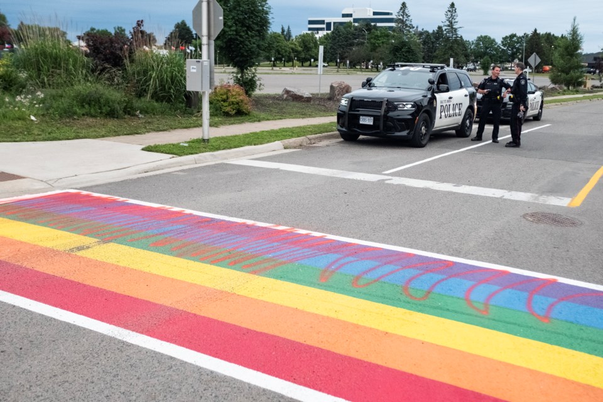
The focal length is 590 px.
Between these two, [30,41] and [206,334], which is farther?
[30,41]

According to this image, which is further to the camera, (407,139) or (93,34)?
(93,34)

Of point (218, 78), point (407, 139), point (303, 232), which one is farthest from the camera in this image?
point (218, 78)

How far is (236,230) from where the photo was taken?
6562 mm

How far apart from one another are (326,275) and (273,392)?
1.97 metres

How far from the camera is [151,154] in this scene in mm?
11164

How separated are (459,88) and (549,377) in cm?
1361

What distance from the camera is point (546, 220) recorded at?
7504 mm

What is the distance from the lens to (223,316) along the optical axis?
4309 millimetres

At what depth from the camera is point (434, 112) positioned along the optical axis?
47.5 feet

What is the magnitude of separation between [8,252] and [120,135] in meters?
8.04

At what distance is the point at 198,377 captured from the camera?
3.47 metres

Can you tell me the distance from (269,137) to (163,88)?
15.7 ft

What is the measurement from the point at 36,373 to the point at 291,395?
5.03 ft

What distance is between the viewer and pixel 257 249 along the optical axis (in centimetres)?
592

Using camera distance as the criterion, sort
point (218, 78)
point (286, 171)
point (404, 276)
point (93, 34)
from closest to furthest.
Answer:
point (404, 276) < point (286, 171) < point (93, 34) < point (218, 78)

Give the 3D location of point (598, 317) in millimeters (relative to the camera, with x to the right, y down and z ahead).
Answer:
(2289, 897, 4512)

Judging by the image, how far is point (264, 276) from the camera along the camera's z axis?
5.16 m

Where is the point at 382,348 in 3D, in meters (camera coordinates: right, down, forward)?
(0.54, 0.98, 3.90)

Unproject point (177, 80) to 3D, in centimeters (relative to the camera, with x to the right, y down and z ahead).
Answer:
(-357, -346, 1684)

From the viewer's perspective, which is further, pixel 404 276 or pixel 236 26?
pixel 236 26

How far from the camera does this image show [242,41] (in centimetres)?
1964

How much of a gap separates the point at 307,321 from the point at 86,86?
516 inches
